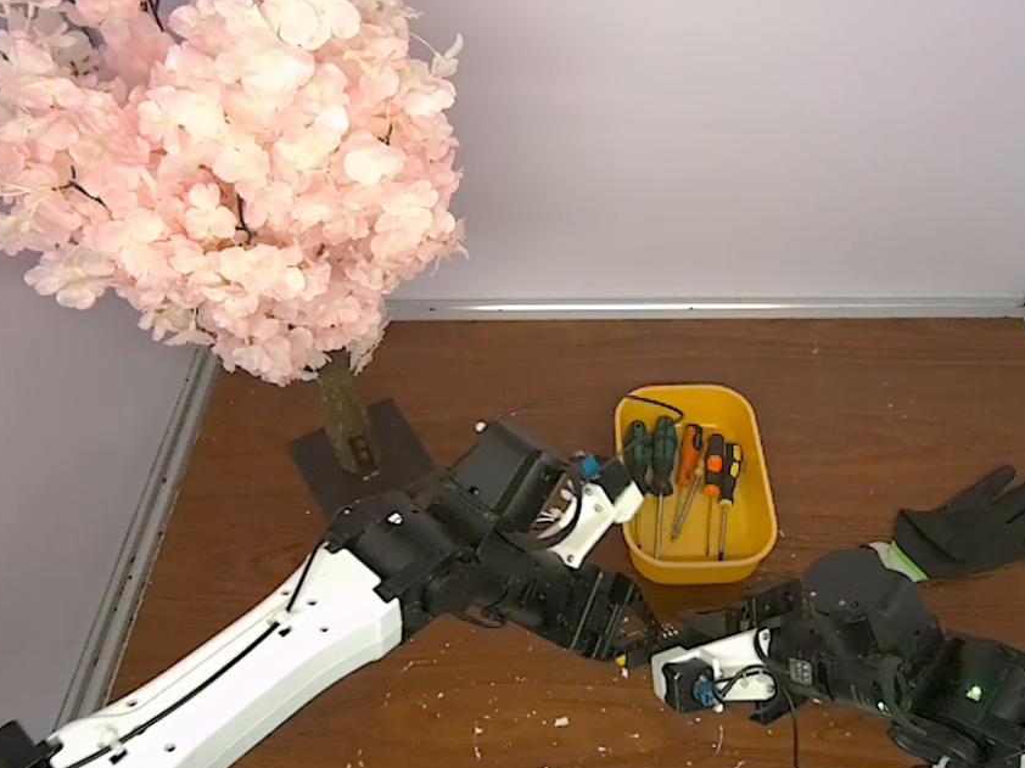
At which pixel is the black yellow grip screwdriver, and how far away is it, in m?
(733, 454), 1.041 m
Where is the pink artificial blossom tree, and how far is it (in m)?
(242, 151), 0.591 m
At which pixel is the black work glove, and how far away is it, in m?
(996, 520), 1.002 m
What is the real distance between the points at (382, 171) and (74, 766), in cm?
39.9
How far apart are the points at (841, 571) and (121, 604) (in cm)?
81.6
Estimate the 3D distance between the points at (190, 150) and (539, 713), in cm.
60.7
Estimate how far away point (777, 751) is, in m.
0.856
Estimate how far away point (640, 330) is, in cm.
121.8
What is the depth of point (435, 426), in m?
1.109
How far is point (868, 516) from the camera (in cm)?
102.2
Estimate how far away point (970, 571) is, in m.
0.972
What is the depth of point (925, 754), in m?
0.559
